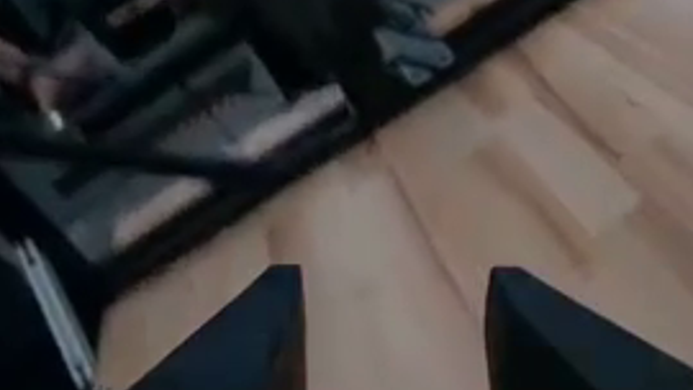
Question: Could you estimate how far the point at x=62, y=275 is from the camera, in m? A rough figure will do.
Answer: 0.84

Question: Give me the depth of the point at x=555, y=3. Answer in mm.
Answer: 815

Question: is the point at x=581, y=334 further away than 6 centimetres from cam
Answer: Yes

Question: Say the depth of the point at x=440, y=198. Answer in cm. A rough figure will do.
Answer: 67

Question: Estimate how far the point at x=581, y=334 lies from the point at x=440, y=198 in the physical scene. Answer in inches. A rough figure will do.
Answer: 23

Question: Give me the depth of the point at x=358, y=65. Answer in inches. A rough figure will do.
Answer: 34

